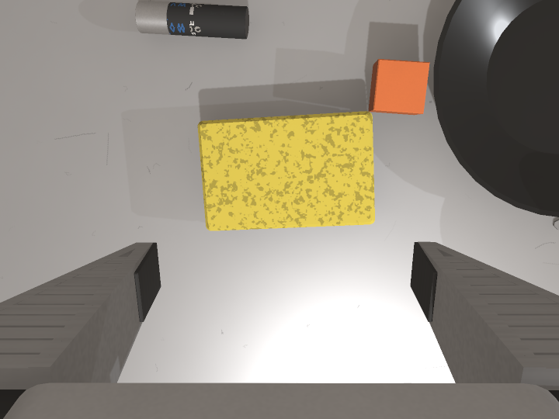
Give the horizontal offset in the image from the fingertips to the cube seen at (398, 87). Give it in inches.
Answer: 2.5 in to the right
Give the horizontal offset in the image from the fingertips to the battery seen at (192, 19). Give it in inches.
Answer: 2.1 in to the left
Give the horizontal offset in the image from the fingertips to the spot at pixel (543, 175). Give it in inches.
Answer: 6.1 in to the right
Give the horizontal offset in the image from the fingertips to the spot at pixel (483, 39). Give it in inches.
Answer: 4.5 in to the right
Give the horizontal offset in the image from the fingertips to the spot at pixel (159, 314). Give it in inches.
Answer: 3.4 in to the left
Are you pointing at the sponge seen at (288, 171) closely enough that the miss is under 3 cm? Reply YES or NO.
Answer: YES
